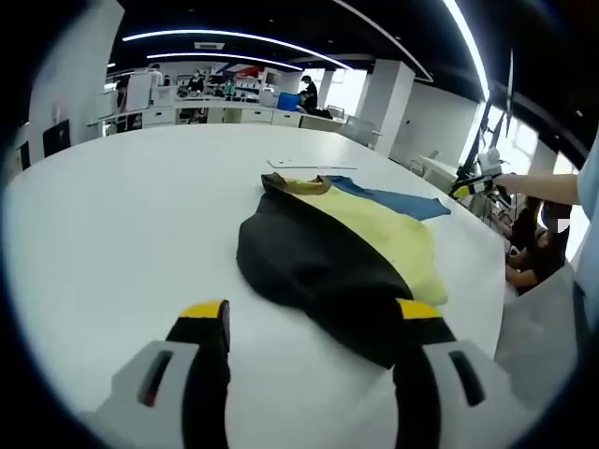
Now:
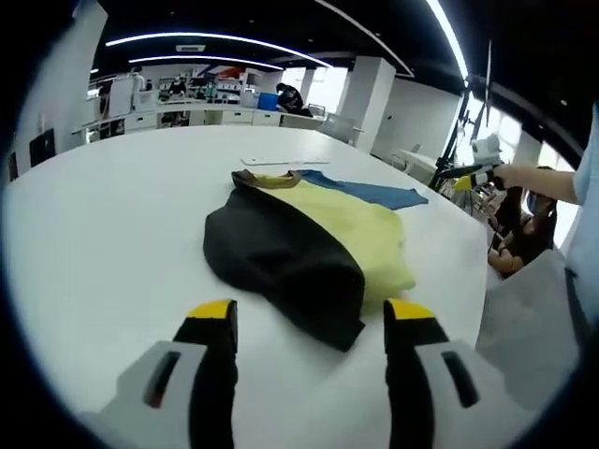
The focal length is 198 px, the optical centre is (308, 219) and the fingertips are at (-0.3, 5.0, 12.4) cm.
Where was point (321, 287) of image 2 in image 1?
[367, 304]
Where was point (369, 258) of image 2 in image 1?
[409, 274]
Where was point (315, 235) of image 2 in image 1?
[355, 246]
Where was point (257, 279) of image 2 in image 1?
[296, 293]
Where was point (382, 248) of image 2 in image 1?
[416, 261]
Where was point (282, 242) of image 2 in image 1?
[318, 254]
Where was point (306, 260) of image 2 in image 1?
[347, 275]
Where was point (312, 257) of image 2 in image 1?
[353, 272]
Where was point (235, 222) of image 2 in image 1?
[269, 230]
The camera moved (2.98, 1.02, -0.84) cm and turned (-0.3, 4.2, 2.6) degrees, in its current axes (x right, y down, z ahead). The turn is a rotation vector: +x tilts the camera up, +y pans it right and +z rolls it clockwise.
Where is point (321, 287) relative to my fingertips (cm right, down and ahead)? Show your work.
Match in image 1: (367, 304)
Lens distortion: too large to triangulate
Depth by eye ≈ 15.7 cm
Right of the camera ≈ 1.1 cm
Down from the camera ≈ 5.6 cm
From the fingertips = (right, down, depth) − fingertips = (1.1, 5.6, 15.7) − (-0.3, 5.0, 12.4) = (1.4, 0.6, 3.3) cm
Is that point where the fingertips would close? no
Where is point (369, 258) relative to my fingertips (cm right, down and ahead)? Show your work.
Match in image 1: (409, 274)
Lens distortion: too large to triangulate
Depth by eye ≈ 19.4 cm
Right of the camera ≈ 6.3 cm
Down from the camera ≈ 4.0 cm
From the fingertips = (right, down, depth) − fingertips = (6.3, 4.0, 19.4) − (-0.3, 5.0, 12.4) = (6.6, -1.0, 7.0) cm
Is that point where the fingertips would close? no
